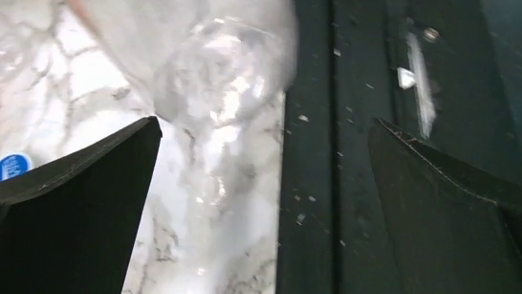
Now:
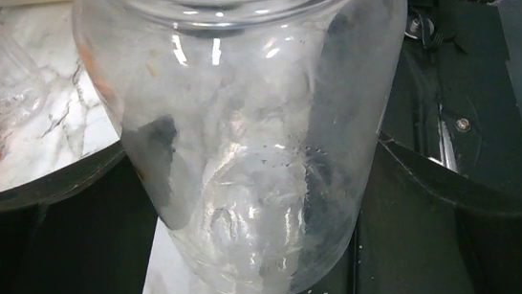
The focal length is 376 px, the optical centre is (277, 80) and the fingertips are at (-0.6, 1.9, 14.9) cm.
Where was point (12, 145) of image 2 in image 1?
[3, 99]
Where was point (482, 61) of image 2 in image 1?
out of view
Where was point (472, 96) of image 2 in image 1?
[440, 7]
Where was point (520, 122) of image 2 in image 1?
[485, 27]
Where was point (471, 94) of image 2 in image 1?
[439, 5]
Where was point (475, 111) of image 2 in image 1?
[442, 21]
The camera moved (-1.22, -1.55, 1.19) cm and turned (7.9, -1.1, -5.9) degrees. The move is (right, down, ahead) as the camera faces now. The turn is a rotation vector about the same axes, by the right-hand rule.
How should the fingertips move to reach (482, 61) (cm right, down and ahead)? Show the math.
In image 1: out of view, so can't triangulate
Depth by eye ≈ 31.5 cm
Right of the camera = (x - centre x) × depth / focal length = (482 - 277) × 31.5 / 376 = 17.2 cm
Down from the camera = (y - centre y) × depth / focal length = (61 - 80) × 31.5 / 376 = -1.6 cm
From the fingertips = (right, down, depth) - fingertips = (17.2, -1.6, 31.5) - (-0.6, 1.9, 14.9) = (17.8, -3.5, 16.6) cm
Between the fingers? no
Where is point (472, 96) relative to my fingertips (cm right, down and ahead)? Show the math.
In image 1: (440, 7)
Lens distortion: small
Without the rotation = (440, 7) rotated by (-7.9, 1.1, 5.9) degrees = (450, 77)
Shift in x = 450 - 472 = -22 px
Pixels from centre = 450 - 277 = 173 px
Depth = (focal length × move right - pixels from centre × move ahead) / shift = (376 × (-1.22) - 173 × 1.19) / (-22) = (-458.72 - 205.87) / (-22) = -664.59 / (-22) = 30.2 cm
Right of the camera = (x - centre x) × depth / focal length = (472 - 277) × 30.2 / 376 = 15.7 cm
Down from the camera = (y - centre y) × depth / focal length = (96 - 80) × 30.2 / 376 = 1.3 cm
From the fingertips = (right, down, depth) - fingertips = (15.7, 1.3, 30.2) - (-0.6, 1.9, 14.9) = (16.3, -0.6, 15.3) cm
Between the fingers? no
